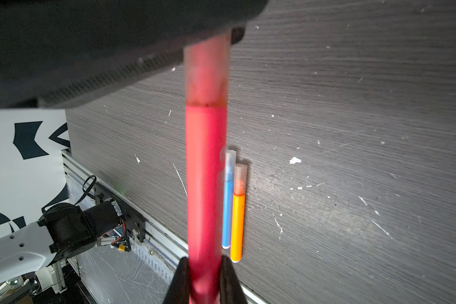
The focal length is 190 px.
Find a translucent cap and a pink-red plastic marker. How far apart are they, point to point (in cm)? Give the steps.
Translucent cap: at (241, 168), depth ≈ 22.6 cm
Pink-red plastic marker: at (206, 106), depth ≈ 5.9 cm
Gap across the image ≈ 4.9 cm
Depth gap = 22.6 - 5.9 = 16.7 cm
Total distance = sqrt(gap across the image^2 + depth gap^2) = sqrt(4.9^2 + 16.7^2) = 17.4 cm
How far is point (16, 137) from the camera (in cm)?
52.3
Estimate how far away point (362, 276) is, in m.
0.184
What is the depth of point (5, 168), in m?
0.525
